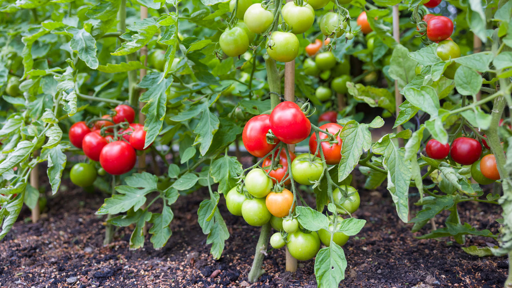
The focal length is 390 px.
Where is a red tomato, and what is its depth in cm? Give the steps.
Position in the image: (257, 135)
Edge pixels: (257, 115), (258, 156)
Size in pixels = √((258 - 257)² + (156 - 115)²) = 41 px
Actual size ≈ 6.8 cm
Distance = focal length × actual size / size in pixels = 390 × 6.8 / 41 = 64.7 cm
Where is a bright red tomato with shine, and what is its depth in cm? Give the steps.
Position in the image: (290, 122)
Edge pixels: (276, 106), (302, 139)
Size in pixels = √((302 - 276)² + (139 - 106)²) = 42 px
Actual size ≈ 6.5 cm
Distance = focal length × actual size / size in pixels = 390 × 6.5 / 42 = 60.4 cm
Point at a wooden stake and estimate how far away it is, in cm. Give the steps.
Position in the image: (36, 186)
Edge pixels: (35, 151), (35, 222)
Size in pixels = 222 - 151 = 71 px
Actual size ≈ 19.1 cm
Distance = focal length × actual size / size in pixels = 390 × 19.1 / 71 = 104.9 cm
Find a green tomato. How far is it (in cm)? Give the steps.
Position in the image: (303, 244)
Edge pixels: (286, 244), (319, 245)
Size in pixels = √((319 - 286)² + (245 - 244)²) = 33 px
Actual size ≈ 5.3 cm
Distance = focal length × actual size / size in pixels = 390 × 5.3 / 33 = 62.6 cm
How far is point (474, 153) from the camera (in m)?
0.655
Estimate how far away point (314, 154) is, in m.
0.626
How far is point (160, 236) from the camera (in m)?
0.787
